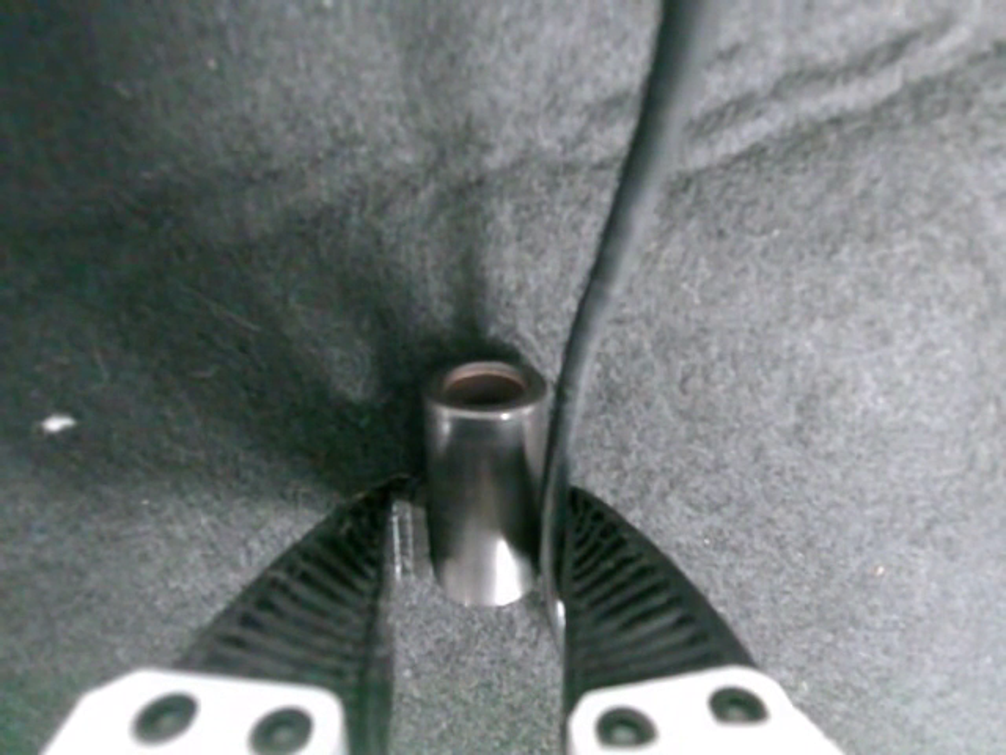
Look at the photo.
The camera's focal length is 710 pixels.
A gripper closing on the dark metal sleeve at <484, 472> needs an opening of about 1.9 cm.
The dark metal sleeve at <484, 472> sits 11.5 cm from the camera.
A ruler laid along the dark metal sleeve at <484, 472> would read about 4.4 cm.
